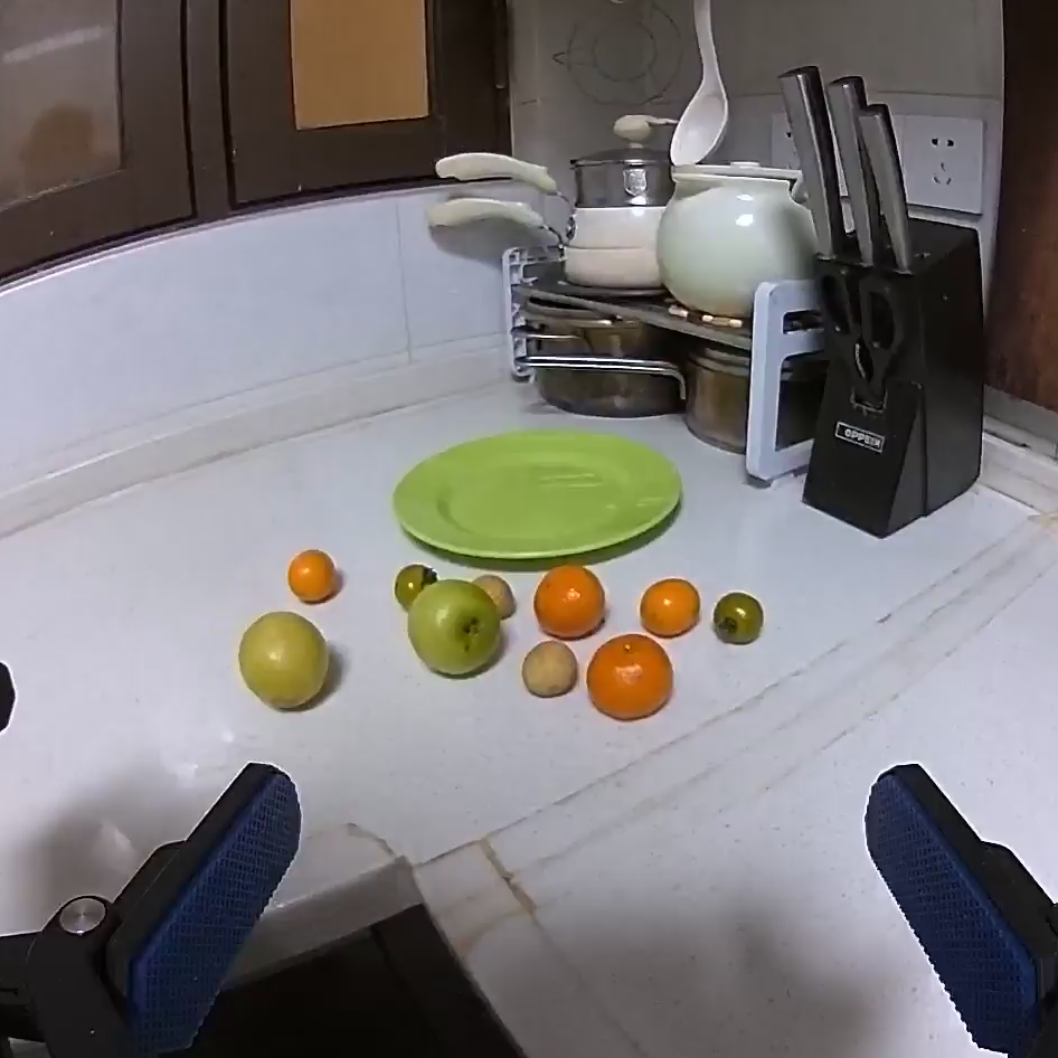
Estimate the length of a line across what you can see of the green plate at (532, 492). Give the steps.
True span ≈ 21.7 cm
Edge pixels: (394, 502), (680, 487)
Span in pixels = √((680 − 394)² + (502 − 487)²) = 286 px
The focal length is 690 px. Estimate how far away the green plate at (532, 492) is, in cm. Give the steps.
Depth = focal length × true span / span in pixels = 690 × 21.7 / 286 = 52.4 cm
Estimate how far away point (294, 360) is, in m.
0.685
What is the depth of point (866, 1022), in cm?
19.0
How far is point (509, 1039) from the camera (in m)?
0.199
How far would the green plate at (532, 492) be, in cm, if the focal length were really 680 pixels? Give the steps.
Depth = focal length × true span / span in pixels = 680 × 21.7 / 286 = 51.6 cm
